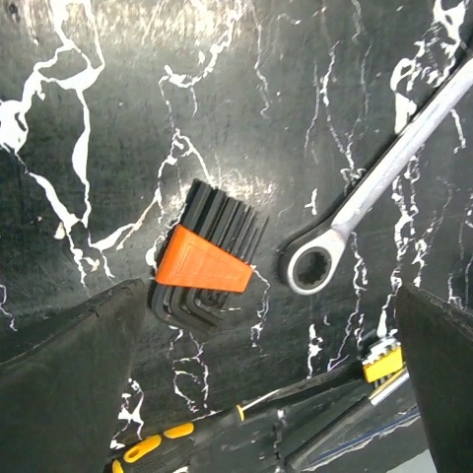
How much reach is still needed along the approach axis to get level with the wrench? Roughly 87 mm
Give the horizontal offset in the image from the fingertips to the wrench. Right by 27 mm
